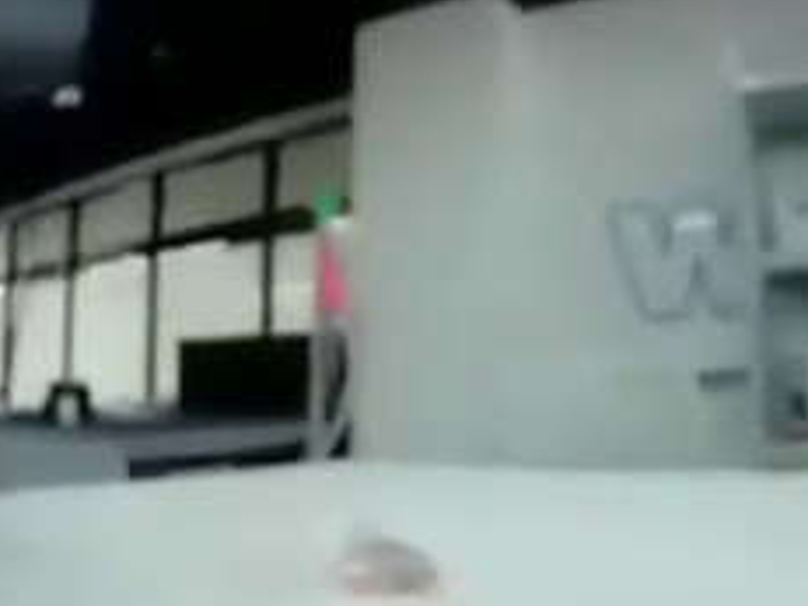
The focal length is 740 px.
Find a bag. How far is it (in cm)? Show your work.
Pixel: (379, 569)
Edges: (337, 563), (435, 563)
Size in the image = 435 - 337 = 98 px
True size ≈ 6.4 cm
Depth = focal length × true size / size in the image = 740 × 6.4 / 98 = 48.3 cm
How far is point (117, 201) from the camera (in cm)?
488.1
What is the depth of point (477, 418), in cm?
289.0
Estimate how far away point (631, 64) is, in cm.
282.9
